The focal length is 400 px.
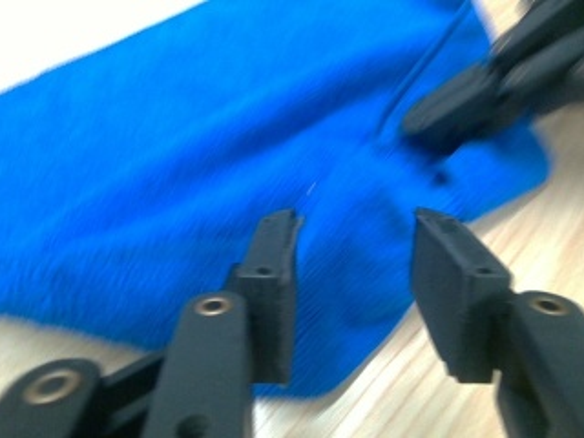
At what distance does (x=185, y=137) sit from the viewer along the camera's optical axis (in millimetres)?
175

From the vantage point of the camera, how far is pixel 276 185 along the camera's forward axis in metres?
0.16

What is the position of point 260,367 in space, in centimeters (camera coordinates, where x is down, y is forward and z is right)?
(2.7, 7.2, -0.6)

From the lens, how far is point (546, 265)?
14.5 centimetres

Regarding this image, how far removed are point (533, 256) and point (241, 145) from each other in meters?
0.13

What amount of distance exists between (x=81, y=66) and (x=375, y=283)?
0.20 meters

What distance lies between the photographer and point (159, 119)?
0.19 m

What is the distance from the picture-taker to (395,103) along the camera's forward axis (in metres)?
0.19

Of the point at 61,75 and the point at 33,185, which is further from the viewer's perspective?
the point at 61,75

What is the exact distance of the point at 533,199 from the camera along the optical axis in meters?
0.16

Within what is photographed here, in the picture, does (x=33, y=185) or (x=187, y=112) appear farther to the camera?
(x=187, y=112)

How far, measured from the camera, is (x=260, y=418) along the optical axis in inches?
4.66

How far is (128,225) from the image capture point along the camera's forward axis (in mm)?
155

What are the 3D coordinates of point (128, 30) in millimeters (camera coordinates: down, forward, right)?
(-112, 239, -96)

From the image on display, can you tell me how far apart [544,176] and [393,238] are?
8.8cm

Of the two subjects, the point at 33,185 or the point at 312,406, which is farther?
the point at 33,185

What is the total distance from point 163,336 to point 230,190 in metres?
0.07

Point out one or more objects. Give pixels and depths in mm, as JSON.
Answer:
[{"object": "cloth", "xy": [154, 165], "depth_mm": 167}]
